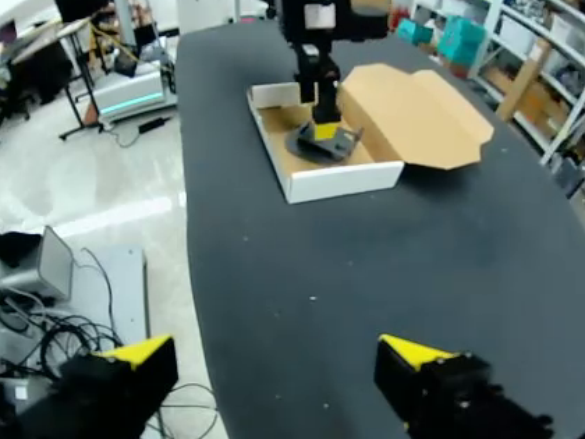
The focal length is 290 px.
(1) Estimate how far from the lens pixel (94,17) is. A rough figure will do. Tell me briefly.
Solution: The depth of pixel (94,17) is 127 cm.
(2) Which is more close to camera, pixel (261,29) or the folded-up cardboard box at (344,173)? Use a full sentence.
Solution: Looking at pixel (261,29) and the folded-up cardboard box at (344,173), the camera sits closer to the folded-up cardboard box at (344,173).
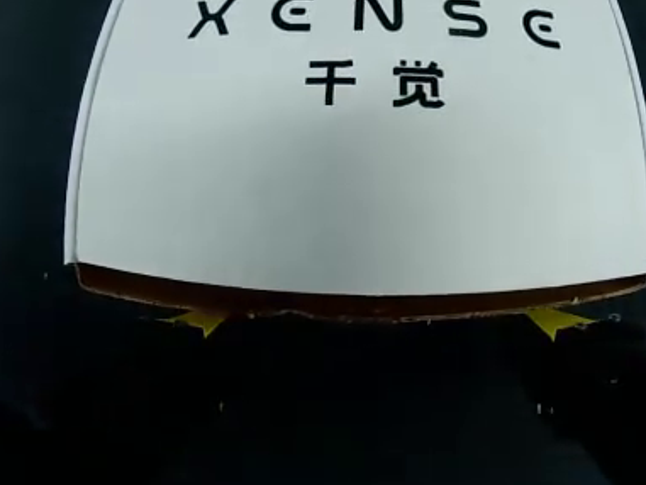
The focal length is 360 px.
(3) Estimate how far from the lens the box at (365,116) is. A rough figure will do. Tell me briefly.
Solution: The depth of the box at (365,116) is 8 cm.
